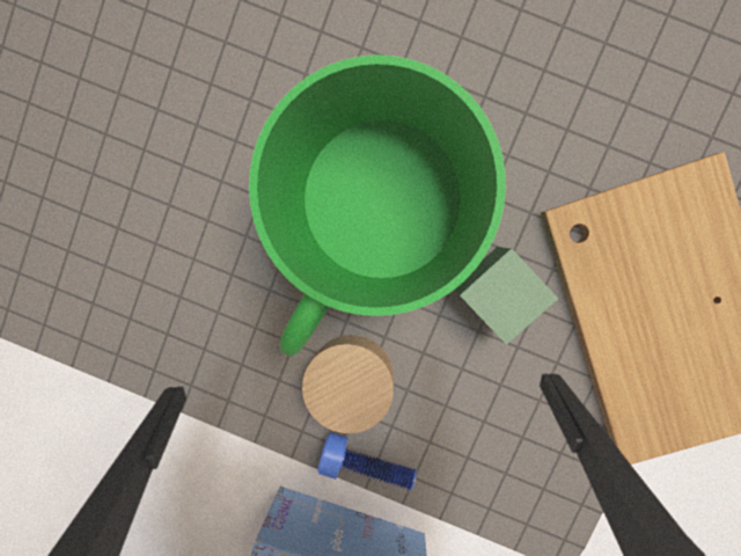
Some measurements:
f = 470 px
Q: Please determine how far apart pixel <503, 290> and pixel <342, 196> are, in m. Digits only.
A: 0.096
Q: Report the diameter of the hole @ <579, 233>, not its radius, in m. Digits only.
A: 0.010
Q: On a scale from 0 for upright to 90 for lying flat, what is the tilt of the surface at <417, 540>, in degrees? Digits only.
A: 0
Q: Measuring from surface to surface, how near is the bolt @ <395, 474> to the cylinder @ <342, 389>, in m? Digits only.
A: 0.007
